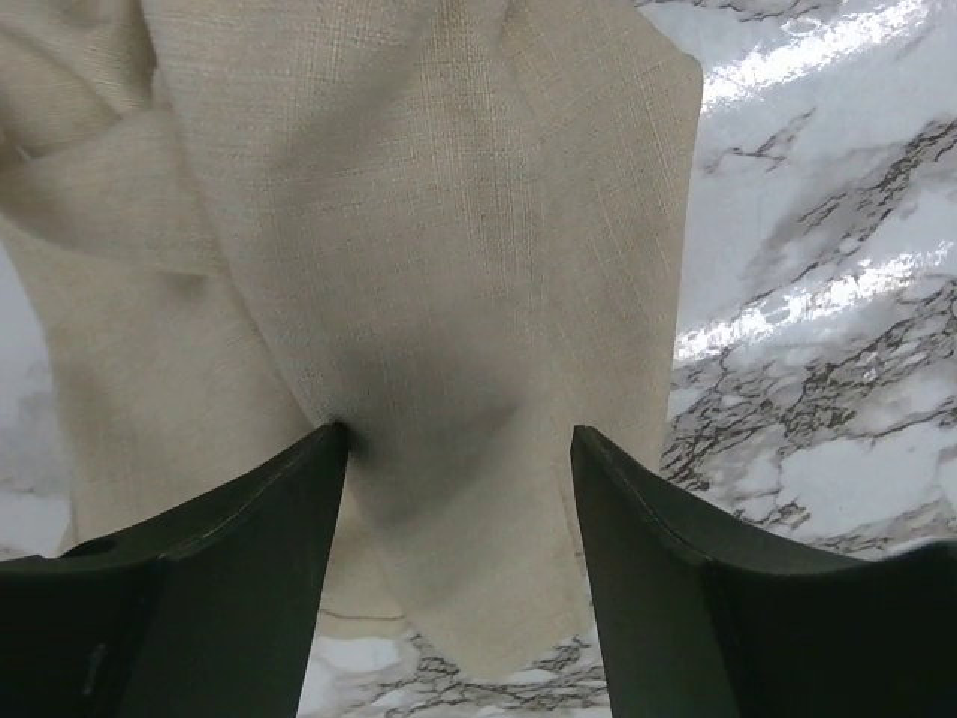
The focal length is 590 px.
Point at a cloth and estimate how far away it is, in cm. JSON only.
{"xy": [394, 217], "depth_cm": 13.3}
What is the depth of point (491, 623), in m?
0.20
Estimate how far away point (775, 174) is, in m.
0.17
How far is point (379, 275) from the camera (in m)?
0.14
